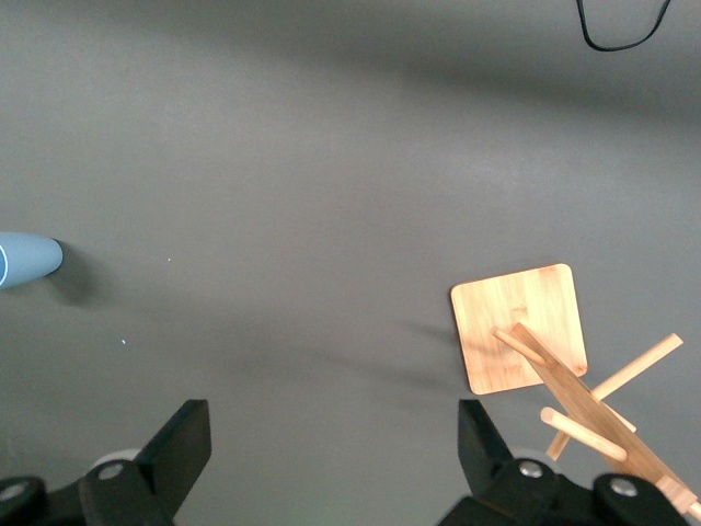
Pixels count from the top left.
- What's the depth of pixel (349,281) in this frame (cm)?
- It's roughly 58.9cm from the lens.
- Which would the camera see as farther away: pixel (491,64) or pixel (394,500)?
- The more distant is pixel (394,500).
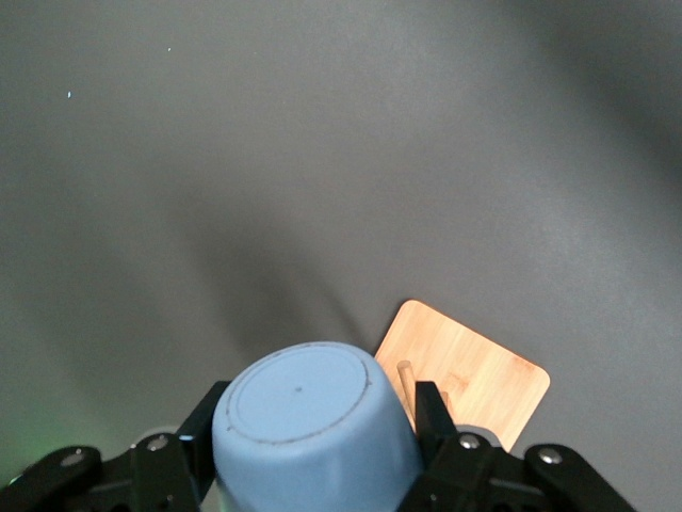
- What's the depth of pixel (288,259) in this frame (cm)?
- It's roughly 45.2cm from the lens.
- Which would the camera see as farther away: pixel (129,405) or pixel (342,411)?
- The more distant is pixel (129,405).
